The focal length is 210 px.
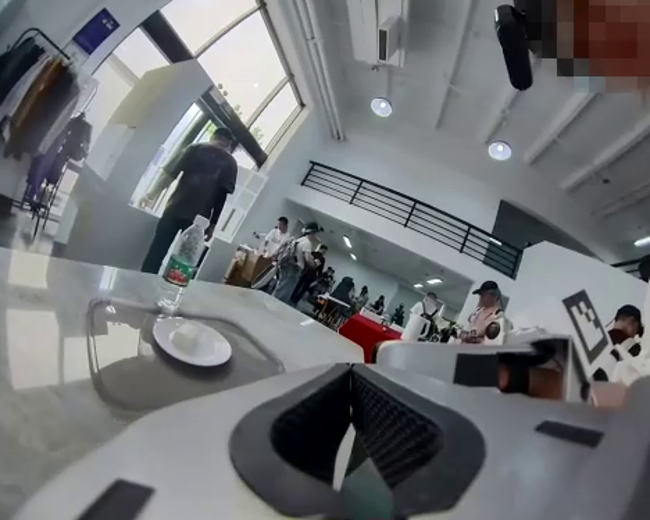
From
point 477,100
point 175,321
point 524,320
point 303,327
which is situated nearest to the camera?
point 175,321

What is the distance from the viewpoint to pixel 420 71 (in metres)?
3.486

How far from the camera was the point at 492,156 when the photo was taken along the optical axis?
11.426ft

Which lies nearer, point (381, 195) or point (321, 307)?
point (321, 307)

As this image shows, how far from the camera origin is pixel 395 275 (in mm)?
6483

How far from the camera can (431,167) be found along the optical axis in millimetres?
4900

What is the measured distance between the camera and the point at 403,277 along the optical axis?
6.459 metres

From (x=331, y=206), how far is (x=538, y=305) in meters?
4.970

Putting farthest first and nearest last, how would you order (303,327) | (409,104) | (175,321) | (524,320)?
(409,104)
(524,320)
(303,327)
(175,321)

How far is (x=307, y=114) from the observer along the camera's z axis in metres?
4.479

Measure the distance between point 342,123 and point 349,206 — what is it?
2.422 meters

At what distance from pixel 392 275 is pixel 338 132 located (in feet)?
15.263

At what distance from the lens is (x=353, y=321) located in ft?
5.551

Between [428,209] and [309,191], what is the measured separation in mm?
3076

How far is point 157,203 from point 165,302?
3432 mm

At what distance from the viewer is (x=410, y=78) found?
3.781 m

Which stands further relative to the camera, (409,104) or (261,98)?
(409,104)

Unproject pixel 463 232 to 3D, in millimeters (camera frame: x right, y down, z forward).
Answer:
(3400, -677, 4516)

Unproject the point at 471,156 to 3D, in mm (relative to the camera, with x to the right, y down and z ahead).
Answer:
(4010, -2912, 4650)

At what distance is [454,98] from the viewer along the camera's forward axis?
3.692 metres

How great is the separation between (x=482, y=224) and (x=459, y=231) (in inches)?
27.41

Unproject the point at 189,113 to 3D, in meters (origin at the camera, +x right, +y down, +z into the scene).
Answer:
(-2.141, -2.239, 2.593)
